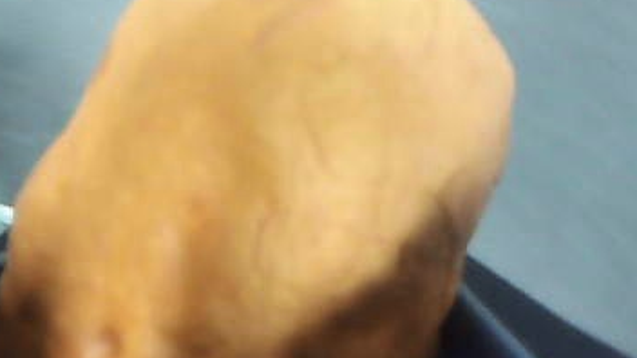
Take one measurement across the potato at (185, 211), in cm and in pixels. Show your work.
Real size ≈ 5.2 cm
Opposite edges: (41, 159), (449, 308)
Size in the image = √((449 − 41)² + (308 − 159)²) = 434 px
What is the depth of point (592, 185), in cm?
51.4
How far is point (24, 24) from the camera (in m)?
0.519
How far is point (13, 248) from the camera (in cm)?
10.1
